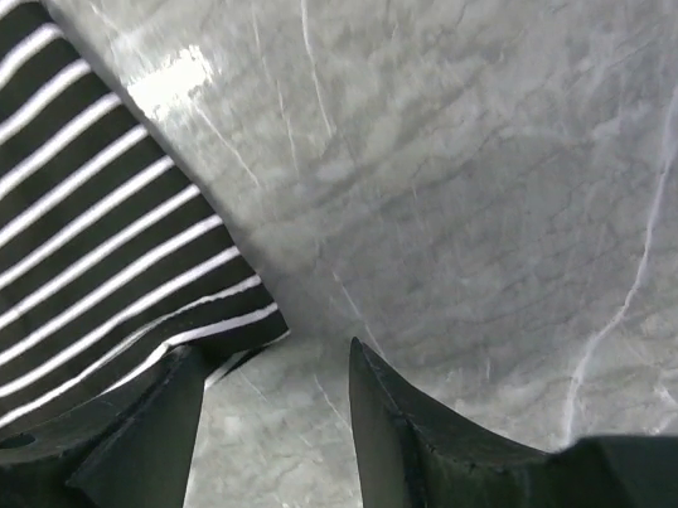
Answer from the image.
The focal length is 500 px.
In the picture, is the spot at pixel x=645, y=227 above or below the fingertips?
above

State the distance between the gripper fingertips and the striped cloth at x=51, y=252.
approx. 7.3 centimeters

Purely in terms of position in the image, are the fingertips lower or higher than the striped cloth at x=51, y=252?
lower

